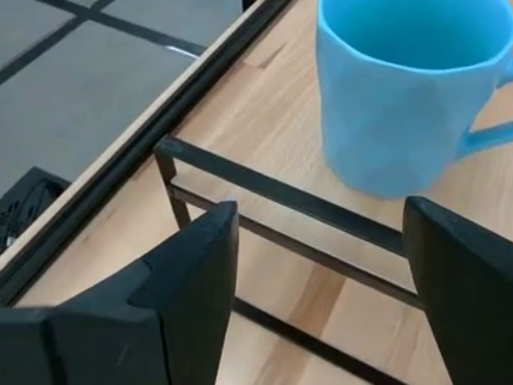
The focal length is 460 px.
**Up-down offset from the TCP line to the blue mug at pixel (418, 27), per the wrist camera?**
Up by 3.0 cm

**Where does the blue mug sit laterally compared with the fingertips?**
Right by 6.2 cm

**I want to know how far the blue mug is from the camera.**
23.5 cm

